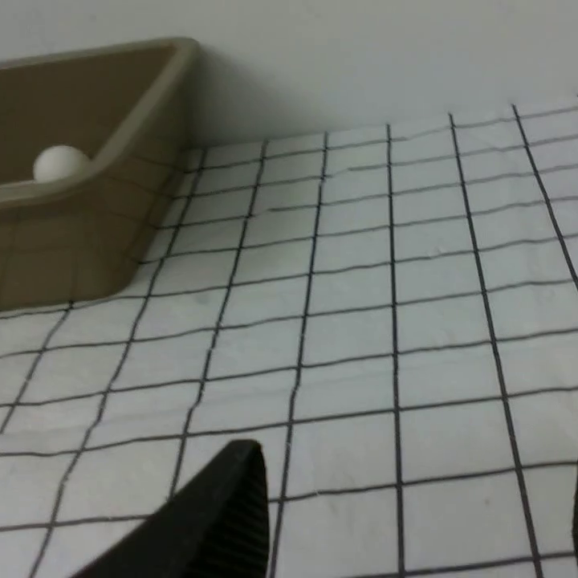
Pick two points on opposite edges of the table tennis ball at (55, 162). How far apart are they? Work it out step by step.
Actual span ~ 3.7 cm
Edge pixels: (33, 168), (85, 155)
Span in pixels = sqrt((85 - 33)**2 + (168 - 155)**2) = 54 px
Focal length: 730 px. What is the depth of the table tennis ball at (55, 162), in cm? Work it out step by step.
Depth = focal length * actual span / span in pixels = 730 * 3.7 / 54 = 50.0 cm
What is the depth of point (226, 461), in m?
0.105
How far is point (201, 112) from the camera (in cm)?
56.4
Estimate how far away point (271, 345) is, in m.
0.371
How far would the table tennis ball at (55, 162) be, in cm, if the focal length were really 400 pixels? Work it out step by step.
Depth = focal length * actual span / span in pixels = 400 * 3.7 / 54 = 27.4 cm
